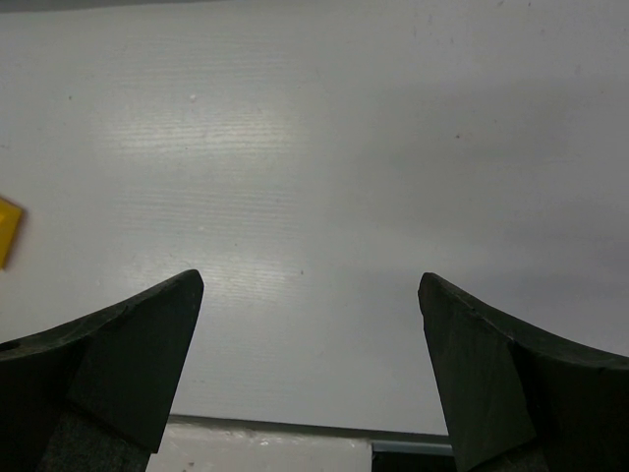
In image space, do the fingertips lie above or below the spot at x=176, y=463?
In the shot, the fingertips are above the spot at x=176, y=463.

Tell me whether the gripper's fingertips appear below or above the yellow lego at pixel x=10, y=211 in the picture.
The gripper's fingertips appear below the yellow lego at pixel x=10, y=211 in the picture.

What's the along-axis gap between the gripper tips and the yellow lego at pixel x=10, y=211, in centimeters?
The approach depth from the fingertips to the yellow lego at pixel x=10, y=211 is about 14.4 cm.

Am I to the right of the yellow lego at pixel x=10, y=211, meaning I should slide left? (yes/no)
yes

